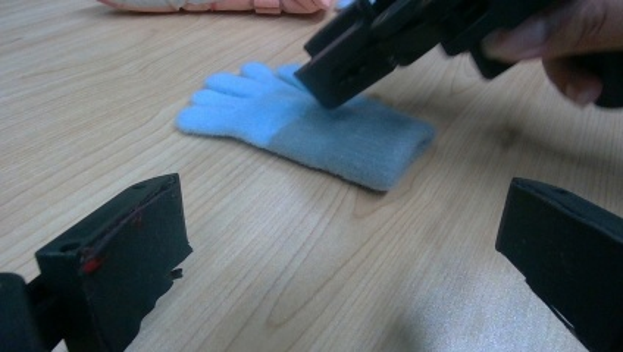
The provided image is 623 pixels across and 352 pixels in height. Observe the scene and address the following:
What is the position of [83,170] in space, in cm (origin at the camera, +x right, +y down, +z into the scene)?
(-11.1, -0.3, 15.4)

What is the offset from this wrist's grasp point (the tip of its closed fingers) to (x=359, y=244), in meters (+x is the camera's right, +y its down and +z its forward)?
(0.011, 0.021, 0.022)

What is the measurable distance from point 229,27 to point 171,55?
61mm

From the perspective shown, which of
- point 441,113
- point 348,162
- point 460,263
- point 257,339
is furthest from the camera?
point 441,113

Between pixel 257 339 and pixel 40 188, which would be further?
pixel 40 188

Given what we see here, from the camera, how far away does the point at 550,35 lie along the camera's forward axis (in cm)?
11.9

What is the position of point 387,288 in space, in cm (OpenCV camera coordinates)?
(2.9, 4.3, 12.3)

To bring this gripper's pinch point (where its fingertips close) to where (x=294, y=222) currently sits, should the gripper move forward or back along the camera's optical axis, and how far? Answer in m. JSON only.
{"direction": "forward", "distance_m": 0.028}

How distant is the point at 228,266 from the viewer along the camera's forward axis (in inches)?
4.95

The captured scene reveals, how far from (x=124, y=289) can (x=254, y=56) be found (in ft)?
0.679

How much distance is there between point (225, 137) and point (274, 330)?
0.346 ft

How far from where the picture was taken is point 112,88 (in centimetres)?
20.1

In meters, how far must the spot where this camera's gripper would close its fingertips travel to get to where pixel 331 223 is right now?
0.031

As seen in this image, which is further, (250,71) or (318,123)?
(250,71)

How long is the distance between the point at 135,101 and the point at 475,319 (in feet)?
0.683

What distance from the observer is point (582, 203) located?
0.069 metres

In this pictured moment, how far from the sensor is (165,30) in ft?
0.849

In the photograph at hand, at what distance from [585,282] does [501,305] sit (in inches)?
2.57

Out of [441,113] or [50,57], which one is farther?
[50,57]

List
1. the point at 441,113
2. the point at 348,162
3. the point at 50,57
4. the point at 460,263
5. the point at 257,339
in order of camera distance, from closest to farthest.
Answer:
the point at 257,339, the point at 460,263, the point at 348,162, the point at 441,113, the point at 50,57

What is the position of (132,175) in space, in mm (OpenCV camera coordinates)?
(-87, -1, 154)

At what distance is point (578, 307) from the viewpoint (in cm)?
6.6

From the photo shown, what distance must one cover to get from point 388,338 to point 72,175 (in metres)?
0.158

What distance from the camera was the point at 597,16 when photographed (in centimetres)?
11.5

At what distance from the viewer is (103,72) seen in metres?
0.212

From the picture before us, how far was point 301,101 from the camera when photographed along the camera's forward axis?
0.181 meters

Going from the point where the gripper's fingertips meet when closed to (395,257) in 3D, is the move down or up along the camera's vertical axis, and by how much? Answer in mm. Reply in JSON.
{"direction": "down", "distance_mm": 26}
